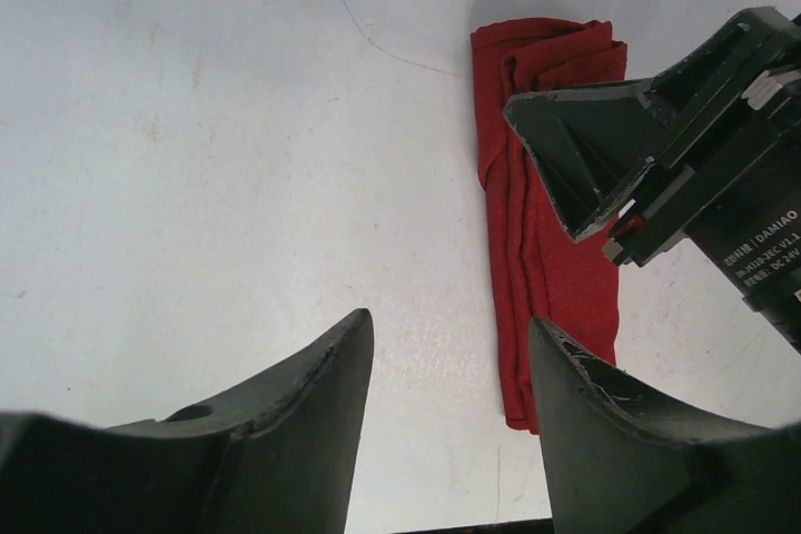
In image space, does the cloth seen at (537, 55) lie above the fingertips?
Yes.

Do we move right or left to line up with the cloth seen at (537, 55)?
Right.

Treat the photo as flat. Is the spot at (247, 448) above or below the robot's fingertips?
Below.

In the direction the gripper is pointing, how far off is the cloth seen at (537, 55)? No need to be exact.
16 centimeters.

